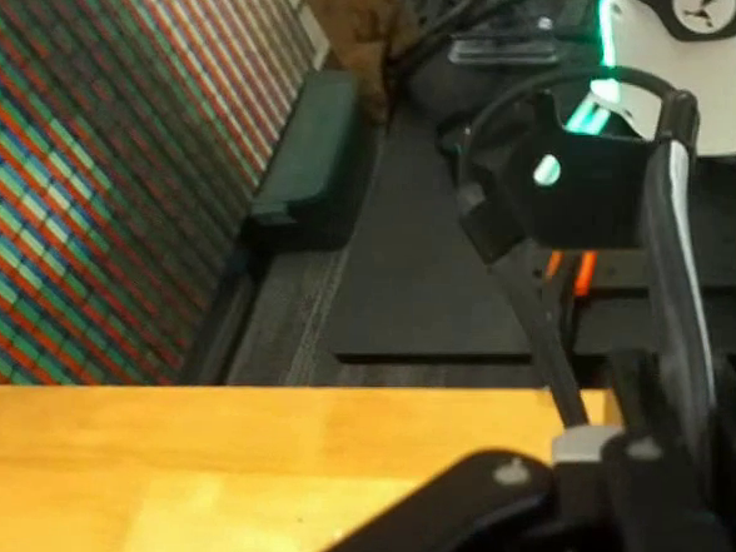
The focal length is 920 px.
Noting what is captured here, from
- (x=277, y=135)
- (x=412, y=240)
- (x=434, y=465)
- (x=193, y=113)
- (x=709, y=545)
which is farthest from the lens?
(x=277, y=135)

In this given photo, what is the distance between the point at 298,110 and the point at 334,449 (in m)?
1.408

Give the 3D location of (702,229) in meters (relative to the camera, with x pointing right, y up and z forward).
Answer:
(0.226, 0.032, 0.599)

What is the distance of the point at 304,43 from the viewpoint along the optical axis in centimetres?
204.3

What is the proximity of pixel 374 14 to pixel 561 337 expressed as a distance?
1.372m

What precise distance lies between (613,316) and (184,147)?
1.171m

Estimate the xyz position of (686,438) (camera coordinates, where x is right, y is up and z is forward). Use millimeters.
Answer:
(50, -25, 137)

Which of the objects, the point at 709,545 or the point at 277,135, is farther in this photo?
the point at 277,135

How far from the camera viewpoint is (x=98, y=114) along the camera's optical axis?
4.790ft

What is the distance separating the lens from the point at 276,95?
1925mm

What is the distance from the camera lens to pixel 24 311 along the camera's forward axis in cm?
130.7

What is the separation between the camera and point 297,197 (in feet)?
5.771

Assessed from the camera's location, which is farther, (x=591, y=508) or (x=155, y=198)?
(x=155, y=198)

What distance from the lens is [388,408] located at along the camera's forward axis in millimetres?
621

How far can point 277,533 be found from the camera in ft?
1.932

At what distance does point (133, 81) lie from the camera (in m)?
1.533

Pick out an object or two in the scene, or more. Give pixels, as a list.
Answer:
- grey cable [676, 274]

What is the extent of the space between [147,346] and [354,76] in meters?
0.736
